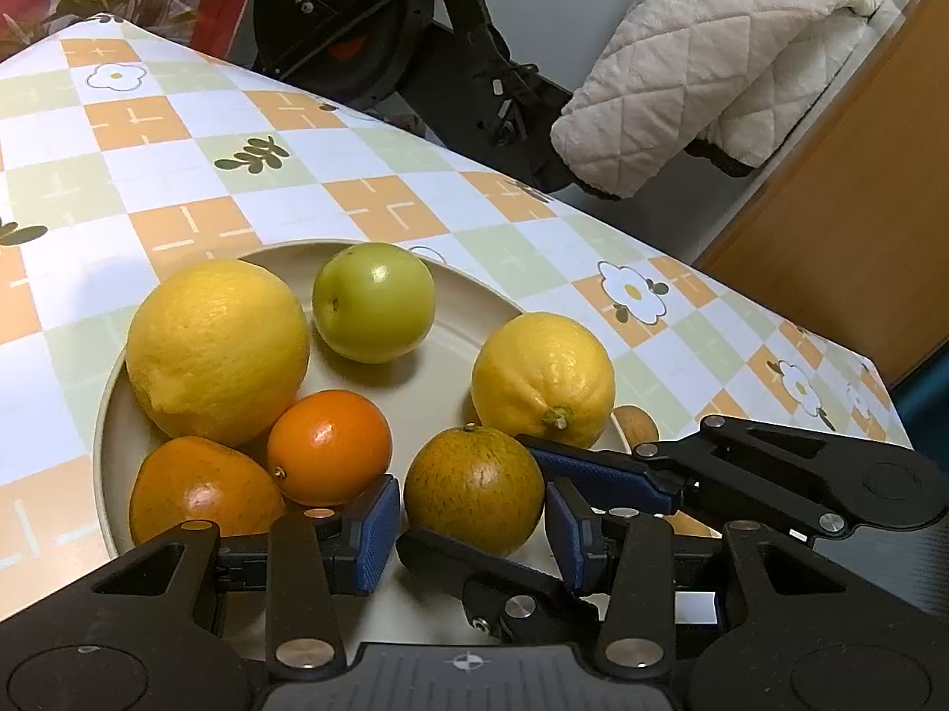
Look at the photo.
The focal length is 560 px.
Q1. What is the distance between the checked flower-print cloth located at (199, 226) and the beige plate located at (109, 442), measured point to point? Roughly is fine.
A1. 129 millimetres

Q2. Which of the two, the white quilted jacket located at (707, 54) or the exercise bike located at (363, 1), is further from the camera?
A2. the exercise bike

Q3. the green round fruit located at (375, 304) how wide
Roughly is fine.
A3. 46 millimetres

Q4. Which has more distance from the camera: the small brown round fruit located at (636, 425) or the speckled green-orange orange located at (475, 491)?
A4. the small brown round fruit

